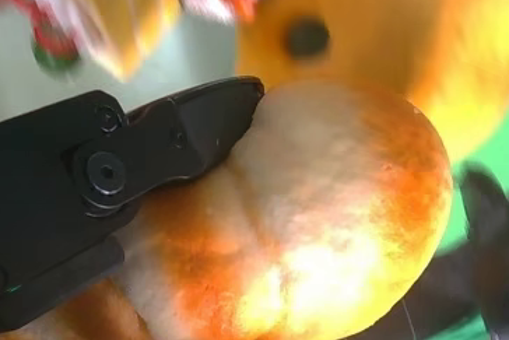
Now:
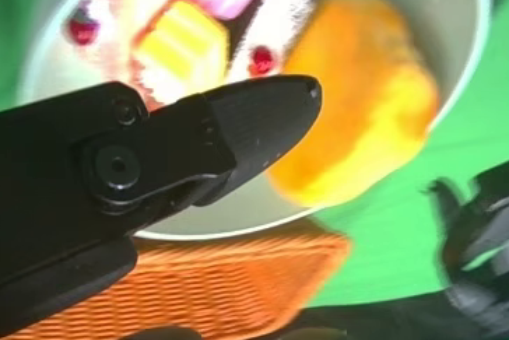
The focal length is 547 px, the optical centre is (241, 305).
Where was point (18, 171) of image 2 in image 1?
on the gripper
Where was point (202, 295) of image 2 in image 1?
hidden
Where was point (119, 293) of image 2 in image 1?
hidden
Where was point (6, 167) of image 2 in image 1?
on the gripper
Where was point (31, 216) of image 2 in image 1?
on the gripper
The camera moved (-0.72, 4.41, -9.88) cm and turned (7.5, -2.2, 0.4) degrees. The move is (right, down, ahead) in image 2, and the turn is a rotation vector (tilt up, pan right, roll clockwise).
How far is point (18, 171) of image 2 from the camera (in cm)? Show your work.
Match in image 1: it moves with the camera, so can't triangulate
Depth by eye ≈ 7.4 cm
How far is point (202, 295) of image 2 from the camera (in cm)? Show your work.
Match in image 1: hidden, so can't triangulate
Depth by eye ≈ 49.6 cm
